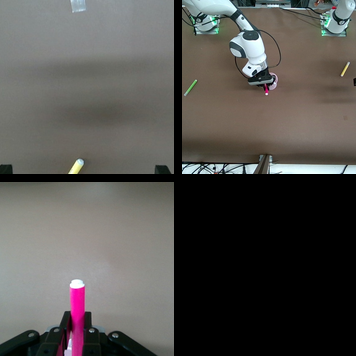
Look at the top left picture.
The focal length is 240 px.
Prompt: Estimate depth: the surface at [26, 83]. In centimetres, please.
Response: 44.3 centimetres

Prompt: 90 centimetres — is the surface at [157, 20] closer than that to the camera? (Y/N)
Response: Y

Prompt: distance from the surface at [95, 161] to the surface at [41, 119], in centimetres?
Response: 13.6 centimetres

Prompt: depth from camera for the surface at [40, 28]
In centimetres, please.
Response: 41.6 centimetres

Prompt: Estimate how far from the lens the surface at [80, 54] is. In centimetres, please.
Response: 42.4 centimetres

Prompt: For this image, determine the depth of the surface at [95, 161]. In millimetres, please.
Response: 478 millimetres

